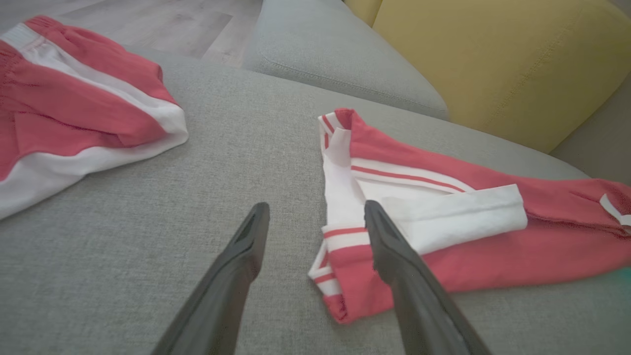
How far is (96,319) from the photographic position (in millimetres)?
108

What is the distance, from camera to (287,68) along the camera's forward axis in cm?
51.8

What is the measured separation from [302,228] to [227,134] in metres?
0.113

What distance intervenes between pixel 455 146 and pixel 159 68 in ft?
1.194

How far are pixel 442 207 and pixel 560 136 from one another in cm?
76.4

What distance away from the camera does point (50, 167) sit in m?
0.134

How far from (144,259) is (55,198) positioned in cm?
7.1

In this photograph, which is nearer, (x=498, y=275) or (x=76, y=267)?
(x=76, y=267)

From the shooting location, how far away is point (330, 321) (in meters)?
0.137

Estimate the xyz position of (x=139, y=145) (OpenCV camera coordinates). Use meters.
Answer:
(-0.126, -0.030, 0.169)

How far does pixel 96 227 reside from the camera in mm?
133

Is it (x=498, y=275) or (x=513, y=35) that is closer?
(x=498, y=275)

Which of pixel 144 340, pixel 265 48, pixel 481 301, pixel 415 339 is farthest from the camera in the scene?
pixel 265 48

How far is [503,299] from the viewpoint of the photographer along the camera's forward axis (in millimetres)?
179

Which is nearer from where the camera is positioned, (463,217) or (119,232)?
(119,232)

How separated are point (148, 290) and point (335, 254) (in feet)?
0.339

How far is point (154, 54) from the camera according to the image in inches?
12.37

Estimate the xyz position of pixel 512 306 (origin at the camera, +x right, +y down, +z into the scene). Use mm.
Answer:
(151, 91, 177)

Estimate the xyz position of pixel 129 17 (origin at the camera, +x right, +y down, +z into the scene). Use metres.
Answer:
(-1.068, -0.986, 1.323)

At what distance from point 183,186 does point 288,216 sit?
0.249 ft

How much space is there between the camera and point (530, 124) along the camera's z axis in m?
0.596

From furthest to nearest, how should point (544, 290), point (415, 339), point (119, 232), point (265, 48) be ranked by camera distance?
point (265, 48) > point (544, 290) > point (119, 232) > point (415, 339)

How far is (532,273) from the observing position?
0.191 meters
